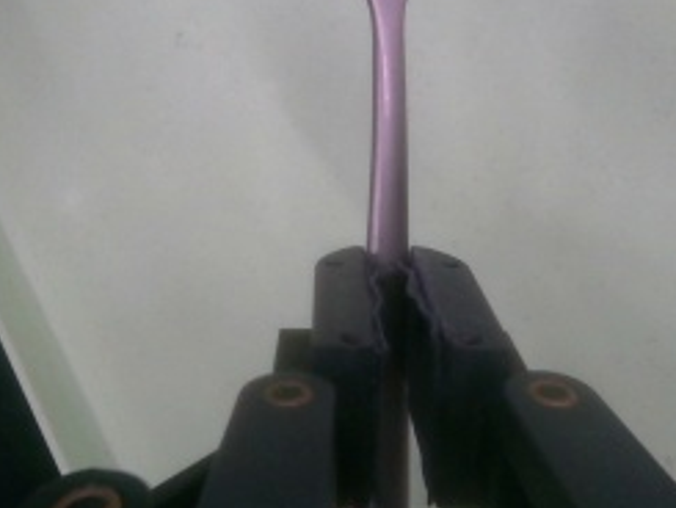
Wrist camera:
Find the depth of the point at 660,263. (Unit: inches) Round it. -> 5 in
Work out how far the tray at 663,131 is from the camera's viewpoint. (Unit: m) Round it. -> 0.14 m
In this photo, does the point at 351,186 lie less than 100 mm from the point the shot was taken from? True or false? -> False
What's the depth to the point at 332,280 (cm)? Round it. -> 9 cm
